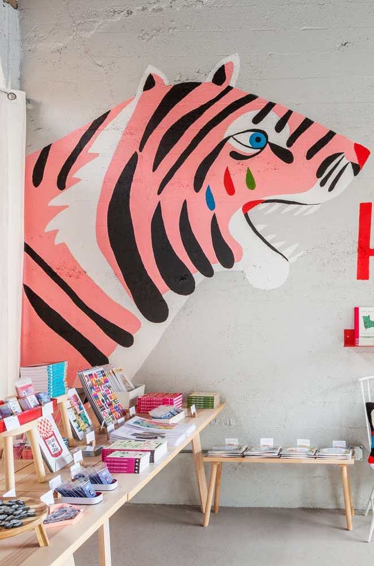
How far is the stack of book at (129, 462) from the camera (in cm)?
270.3
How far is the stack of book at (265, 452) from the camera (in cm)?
403.5
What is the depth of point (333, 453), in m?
3.975
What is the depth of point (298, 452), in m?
4.020
